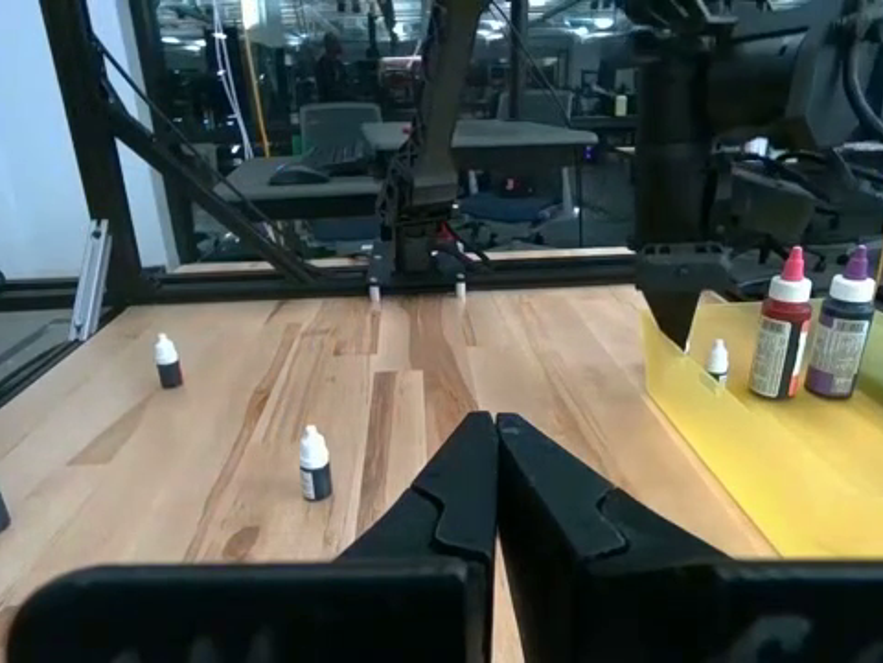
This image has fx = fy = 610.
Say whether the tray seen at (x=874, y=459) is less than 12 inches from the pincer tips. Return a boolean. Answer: False
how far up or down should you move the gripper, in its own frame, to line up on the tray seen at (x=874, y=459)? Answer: 6.4 inches down
